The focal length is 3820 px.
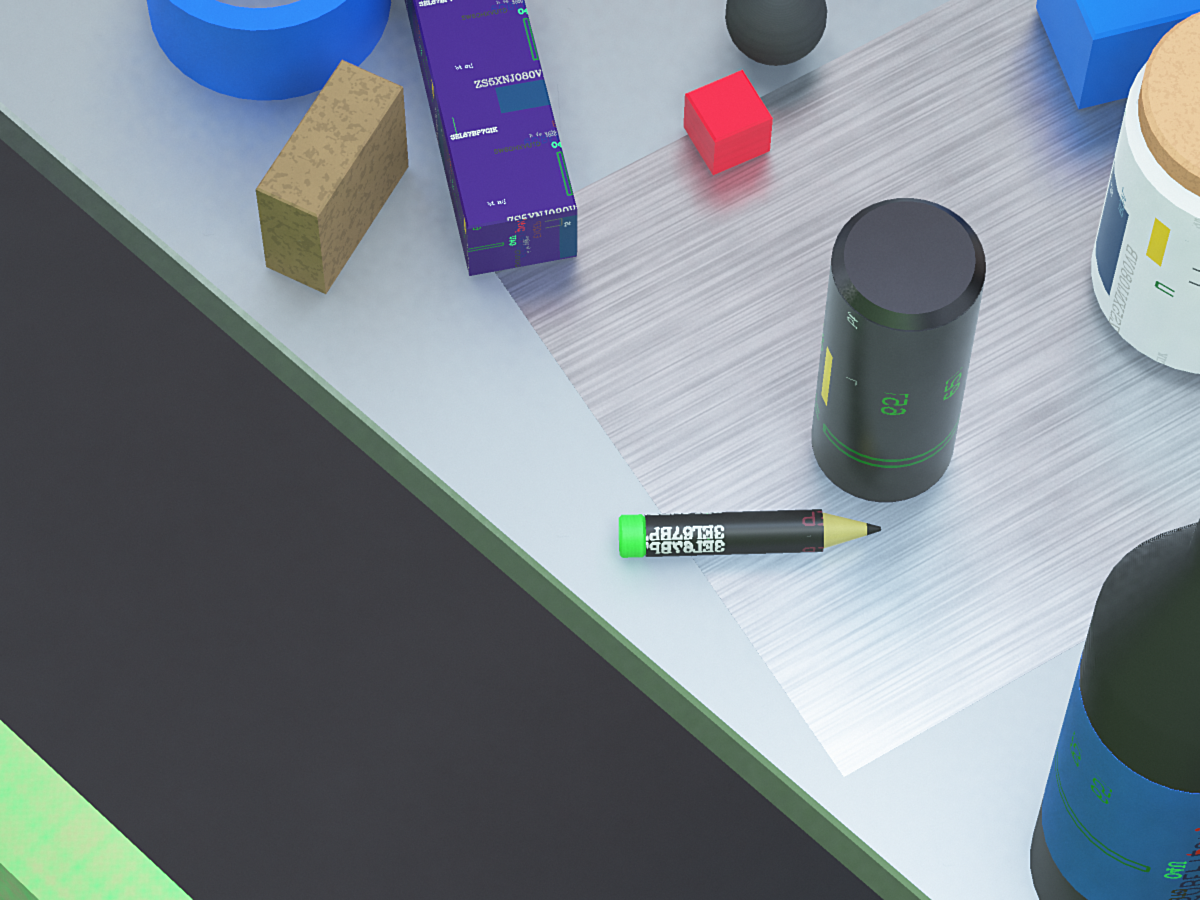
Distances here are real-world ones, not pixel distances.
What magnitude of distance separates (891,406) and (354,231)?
23.4cm

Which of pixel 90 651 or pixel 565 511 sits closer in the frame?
pixel 565 511

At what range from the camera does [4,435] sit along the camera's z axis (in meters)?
2.441

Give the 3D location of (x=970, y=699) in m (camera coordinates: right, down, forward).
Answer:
(0.133, 0.090, 1.374)

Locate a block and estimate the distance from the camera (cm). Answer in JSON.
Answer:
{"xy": [727, 122], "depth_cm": 146.1}

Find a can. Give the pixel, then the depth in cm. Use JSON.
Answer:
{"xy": [896, 348], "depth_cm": 130.8}

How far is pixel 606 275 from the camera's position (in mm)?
1457

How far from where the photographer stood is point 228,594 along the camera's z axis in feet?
7.835

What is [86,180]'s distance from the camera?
1.478 meters

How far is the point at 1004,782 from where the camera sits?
1.359 meters

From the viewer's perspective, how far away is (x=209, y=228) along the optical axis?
1.467 metres

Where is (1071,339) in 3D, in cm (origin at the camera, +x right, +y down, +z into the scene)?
(17.8, -4.2, 144.5)

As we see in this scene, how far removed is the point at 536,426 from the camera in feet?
4.679

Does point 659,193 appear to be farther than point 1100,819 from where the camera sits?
Yes

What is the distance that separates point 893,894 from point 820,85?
333 millimetres

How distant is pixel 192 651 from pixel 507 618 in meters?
0.196

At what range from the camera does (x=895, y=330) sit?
4.256 ft

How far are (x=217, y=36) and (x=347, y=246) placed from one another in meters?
0.096

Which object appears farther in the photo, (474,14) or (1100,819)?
(474,14)
